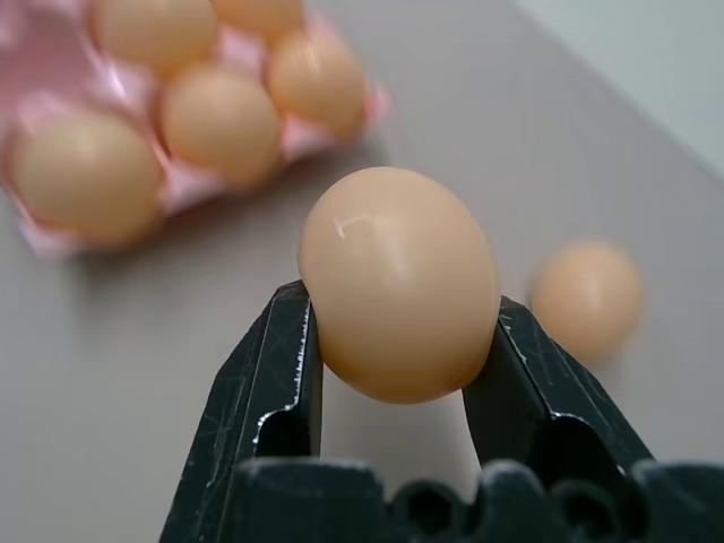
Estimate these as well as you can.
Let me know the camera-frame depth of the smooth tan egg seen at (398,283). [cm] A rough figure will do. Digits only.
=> 7
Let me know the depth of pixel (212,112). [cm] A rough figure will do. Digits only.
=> 14
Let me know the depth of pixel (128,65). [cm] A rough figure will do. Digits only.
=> 16
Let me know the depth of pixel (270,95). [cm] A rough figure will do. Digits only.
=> 16
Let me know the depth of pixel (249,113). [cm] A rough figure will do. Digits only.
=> 15
